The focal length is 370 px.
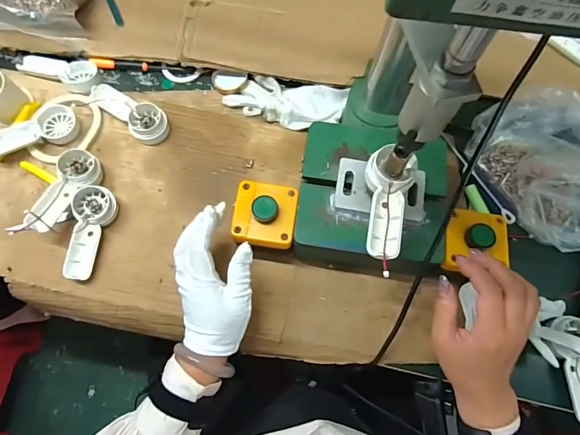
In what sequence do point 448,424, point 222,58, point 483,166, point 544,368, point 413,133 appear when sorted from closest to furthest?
point 413,133 < point 448,424 < point 544,368 < point 483,166 < point 222,58

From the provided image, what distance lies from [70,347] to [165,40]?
3.055 ft

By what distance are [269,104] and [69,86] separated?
10.67 inches

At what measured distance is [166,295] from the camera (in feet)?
1.419

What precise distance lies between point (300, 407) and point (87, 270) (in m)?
0.315

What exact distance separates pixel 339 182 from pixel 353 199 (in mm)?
24

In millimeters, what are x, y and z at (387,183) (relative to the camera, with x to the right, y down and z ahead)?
(93, -32, 358)

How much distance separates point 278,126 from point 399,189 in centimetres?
21.3

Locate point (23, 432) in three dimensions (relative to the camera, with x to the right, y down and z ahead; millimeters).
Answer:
(-720, 582, 973)

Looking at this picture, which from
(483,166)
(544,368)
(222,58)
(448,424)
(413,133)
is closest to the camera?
(413,133)

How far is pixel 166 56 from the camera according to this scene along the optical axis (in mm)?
534

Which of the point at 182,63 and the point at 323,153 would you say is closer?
the point at 323,153

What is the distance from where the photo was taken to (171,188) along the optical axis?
0.477 meters

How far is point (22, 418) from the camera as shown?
0.975 metres

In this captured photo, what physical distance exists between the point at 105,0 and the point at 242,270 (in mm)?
469

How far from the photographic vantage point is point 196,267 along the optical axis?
366 millimetres

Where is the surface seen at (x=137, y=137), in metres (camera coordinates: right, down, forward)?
(-0.194, -0.101, 0.478)

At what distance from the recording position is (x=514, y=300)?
32.1 cm

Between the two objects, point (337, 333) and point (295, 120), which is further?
point (295, 120)

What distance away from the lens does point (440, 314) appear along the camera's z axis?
0.347 m

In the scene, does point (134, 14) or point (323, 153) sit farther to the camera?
point (134, 14)

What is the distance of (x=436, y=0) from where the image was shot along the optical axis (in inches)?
5.32

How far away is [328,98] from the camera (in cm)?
51.9
